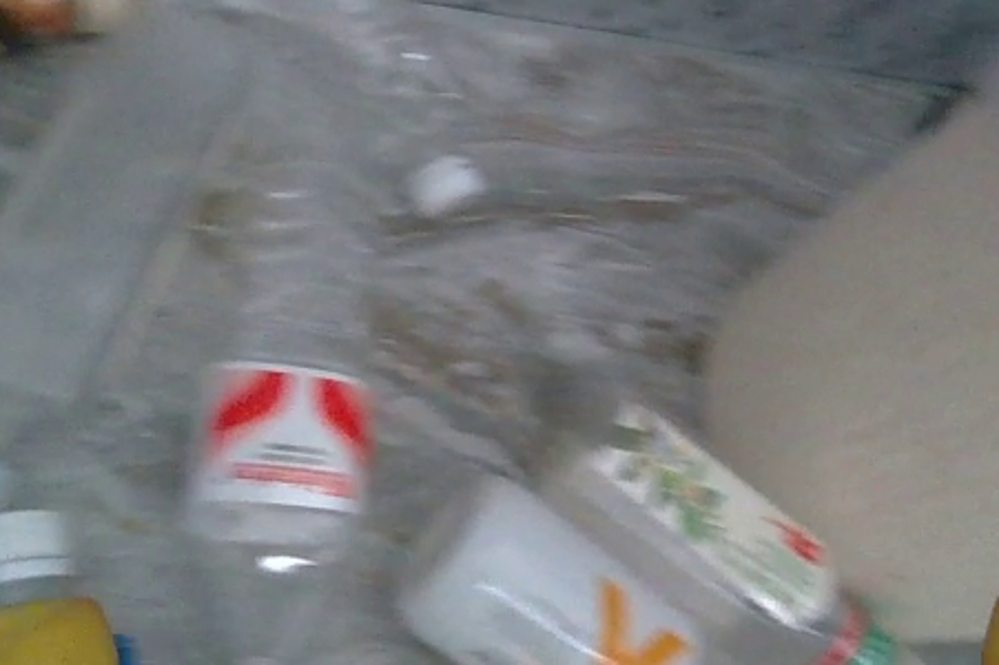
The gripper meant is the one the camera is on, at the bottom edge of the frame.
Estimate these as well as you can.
tool tip to the plastic bottle located at [616, 468], distance please
I need it in centimeters.
25.5 cm, roughly.

What's the forward offset of the white bottle located at [508, 590] from the fingertips along the tool axis in centimeters?
Roughly 16.2 cm.

Which way should I jog the tool to line it up with the white bottle located at [508, 590], left or right?
For the white bottle located at [508, 590], it's left.

